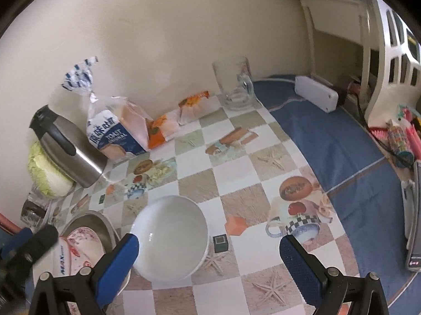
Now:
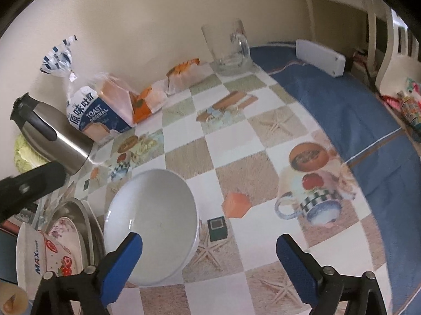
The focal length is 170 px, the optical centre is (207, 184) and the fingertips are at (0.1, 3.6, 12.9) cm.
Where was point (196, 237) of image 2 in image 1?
[207, 248]
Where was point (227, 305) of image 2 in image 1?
[226, 303]
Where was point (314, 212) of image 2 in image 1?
[296, 233]
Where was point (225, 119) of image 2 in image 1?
[230, 154]
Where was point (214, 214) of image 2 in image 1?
[218, 232]
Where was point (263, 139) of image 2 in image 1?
[260, 173]
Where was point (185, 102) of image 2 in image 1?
[195, 134]
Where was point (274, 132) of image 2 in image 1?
[269, 168]
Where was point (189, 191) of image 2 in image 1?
[202, 213]
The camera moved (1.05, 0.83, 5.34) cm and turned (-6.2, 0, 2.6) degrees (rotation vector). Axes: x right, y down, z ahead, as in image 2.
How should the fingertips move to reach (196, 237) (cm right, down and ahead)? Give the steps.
Match in image 1: (207, 248)
Lens distortion: small
Without the rotation = (207, 248) rotated by (6.2, 0, -2.6) degrees = (209, 228)
Parallax in x = 209 - 196 = 13 px
Pixels from centre = 209 - 207 = 2 px
Depth = (focal length × move right - pixels from centre × move ahead) / parallax = (170 × 1.05 - 2 × 5.34) / 13 = (178.5 - 10.68) / 13 = 167.82 / 13 = 12.9 cm
Right of the camera = (x - centre x) × depth / focal length = (196 - 207) × 12.9 / 170 = -0.8 cm
Down from the camera = (y - centre y) × depth / focal length = (237 - 184) × 12.9 / 170 = 4.0 cm
Offset = (right, down, depth) - fingertips = (-0.8, 4.0, 12.9) - (0.1, 3.6, 12.9) = (-0.9, 0.4, 0.0) cm
Between the fingers? yes
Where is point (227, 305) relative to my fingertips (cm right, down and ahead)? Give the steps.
Match in image 1: (226, 303)
Lens distortion: too large to triangulate
Depth by eye ≈ 13.7 cm
Right of the camera ≈ 2.0 cm
Down from the camera ≈ 11.9 cm
Offset = (right, down, depth) - fingertips = (2.0, 11.9, 13.7) - (0.1, 3.6, 12.9) = (1.9, 8.3, 0.8) cm
Between the fingers? no
